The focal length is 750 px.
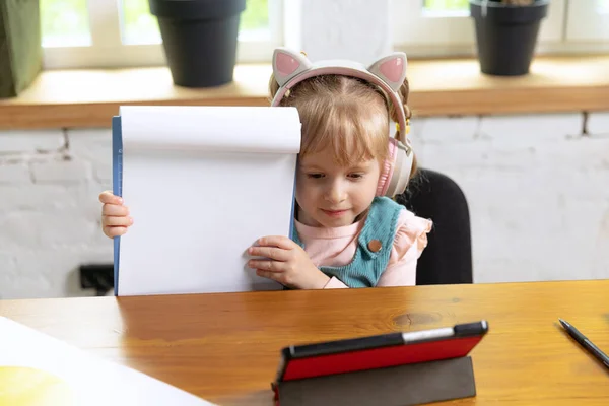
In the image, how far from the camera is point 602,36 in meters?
2.08

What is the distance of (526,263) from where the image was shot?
6.65 ft

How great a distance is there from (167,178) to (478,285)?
0.40 m

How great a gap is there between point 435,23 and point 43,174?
1.10 metres

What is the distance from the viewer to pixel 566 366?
2.52ft

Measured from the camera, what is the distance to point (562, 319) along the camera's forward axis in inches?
33.7

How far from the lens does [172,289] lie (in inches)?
36.9

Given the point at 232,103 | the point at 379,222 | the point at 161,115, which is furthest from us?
the point at 232,103

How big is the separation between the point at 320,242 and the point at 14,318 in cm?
50

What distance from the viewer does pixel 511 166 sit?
6.24 ft

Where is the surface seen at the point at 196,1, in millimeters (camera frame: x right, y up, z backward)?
(-242, 452, -1691)

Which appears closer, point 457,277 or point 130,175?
point 130,175

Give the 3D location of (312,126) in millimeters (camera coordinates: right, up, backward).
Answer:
(11, 110, -1083)

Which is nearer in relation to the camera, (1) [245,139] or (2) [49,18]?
(1) [245,139]

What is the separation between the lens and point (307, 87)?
44.2 inches

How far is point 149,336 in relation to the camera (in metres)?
0.82

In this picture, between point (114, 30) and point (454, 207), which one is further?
point (114, 30)

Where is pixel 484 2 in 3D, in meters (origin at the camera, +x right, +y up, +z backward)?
(0.44, 0.49, -1.85)

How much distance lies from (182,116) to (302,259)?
27cm

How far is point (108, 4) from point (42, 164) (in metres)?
0.47

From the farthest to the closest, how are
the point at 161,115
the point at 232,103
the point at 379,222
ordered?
the point at 232,103
the point at 379,222
the point at 161,115

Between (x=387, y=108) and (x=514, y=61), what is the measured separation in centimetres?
86

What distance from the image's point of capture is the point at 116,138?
33.7 inches
